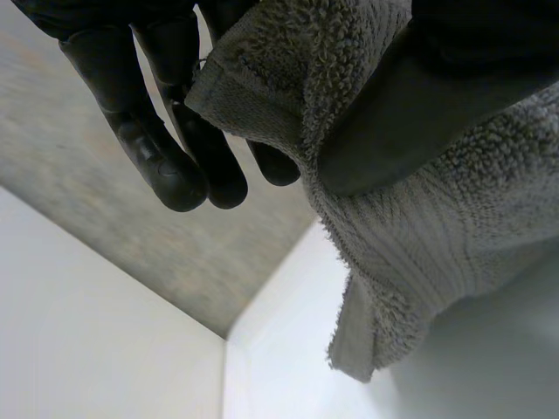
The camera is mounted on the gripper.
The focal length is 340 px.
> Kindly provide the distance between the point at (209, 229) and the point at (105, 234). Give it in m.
0.197
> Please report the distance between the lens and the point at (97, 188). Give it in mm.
640
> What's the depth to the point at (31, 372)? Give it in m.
0.362
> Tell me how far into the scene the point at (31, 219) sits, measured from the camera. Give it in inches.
23.4
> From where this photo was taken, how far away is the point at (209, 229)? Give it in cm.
67.6
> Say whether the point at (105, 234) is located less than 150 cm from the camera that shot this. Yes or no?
Yes.
